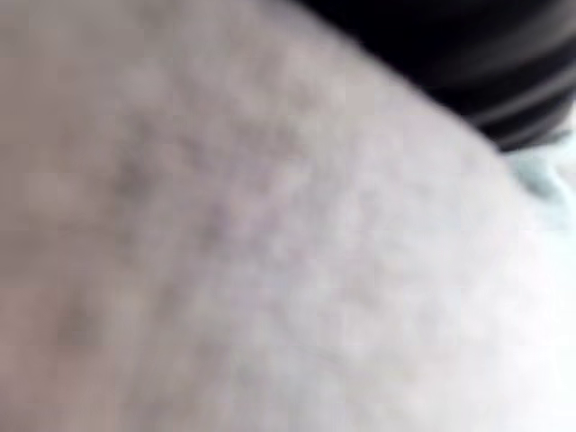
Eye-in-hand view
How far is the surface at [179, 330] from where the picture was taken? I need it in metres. 0.066 m
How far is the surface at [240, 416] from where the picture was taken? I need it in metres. 0.077 m
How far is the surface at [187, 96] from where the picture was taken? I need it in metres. 0.061 m
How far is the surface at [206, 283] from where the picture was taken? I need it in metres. 0.071 m
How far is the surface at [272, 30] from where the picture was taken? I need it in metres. 0.070 m
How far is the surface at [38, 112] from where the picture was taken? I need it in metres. 0.049 m
